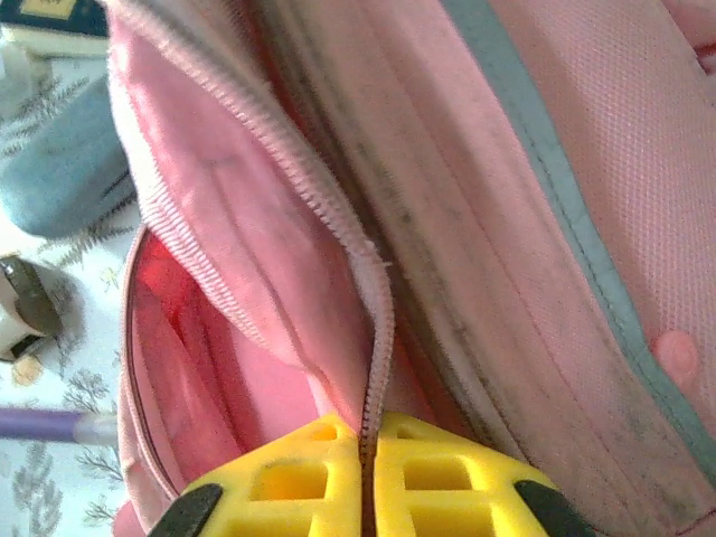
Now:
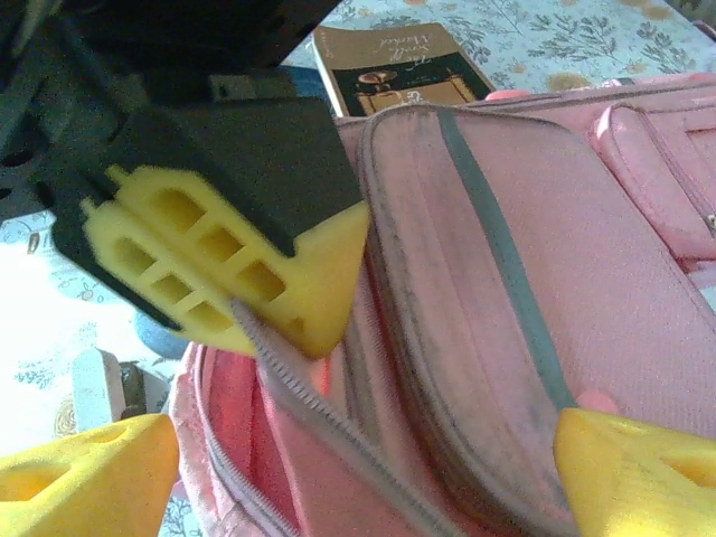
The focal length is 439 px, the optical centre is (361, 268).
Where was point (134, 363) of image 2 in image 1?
[17, 255]
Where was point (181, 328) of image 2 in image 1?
moved
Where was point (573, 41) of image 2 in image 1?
out of view
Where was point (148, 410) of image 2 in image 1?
[38, 301]
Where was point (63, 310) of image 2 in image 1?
out of view
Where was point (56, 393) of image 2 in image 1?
out of view
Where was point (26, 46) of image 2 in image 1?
out of view
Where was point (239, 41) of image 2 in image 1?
out of view
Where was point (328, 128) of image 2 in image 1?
moved
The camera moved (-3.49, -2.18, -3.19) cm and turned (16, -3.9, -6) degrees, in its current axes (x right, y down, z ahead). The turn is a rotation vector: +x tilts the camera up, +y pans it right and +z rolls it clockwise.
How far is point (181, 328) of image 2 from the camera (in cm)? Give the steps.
In image 1: it moved, so can't triangulate
Depth by eye: about 11.4 cm
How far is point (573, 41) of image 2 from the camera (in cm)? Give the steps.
In image 1: out of view, so can't triangulate
Depth by eye: about 45.0 cm
